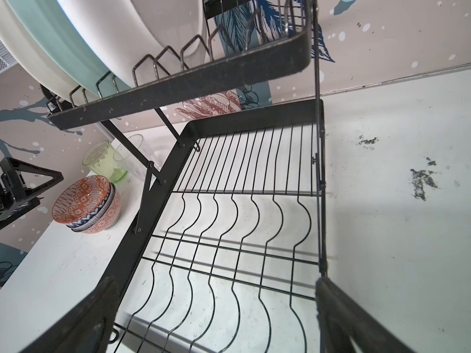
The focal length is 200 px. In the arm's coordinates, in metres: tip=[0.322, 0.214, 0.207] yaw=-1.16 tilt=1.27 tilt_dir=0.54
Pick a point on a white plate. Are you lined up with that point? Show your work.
White plate: at (126, 30)
Spot straight below the gripper: (284, 340)
Error right in the image ≈ -0.030 m
Error up in the image ≈ 0.139 m
Image right, in the arm's axes = (cos(yaw), sin(yaw)) = (cos(-1.16), sin(-1.16)) = (0.399, -0.917)
Image up, in the arm's axes = (-sin(yaw), cos(yaw)) = (0.917, 0.399)
Move = error right × image right + error up × image up = -0.030 × (0.399, -0.917) + 0.139 × (0.917, 0.399) = (0.115, 0.083) m
New position = tip + move = (0.322, 0.214) + (0.115, 0.083) = (0.437, 0.297) m
Distance to move = √(0.115² + 0.083²) = 0.142 m
Lined up (within 0.02 m)? 0.142 ≥ 0.02, so no
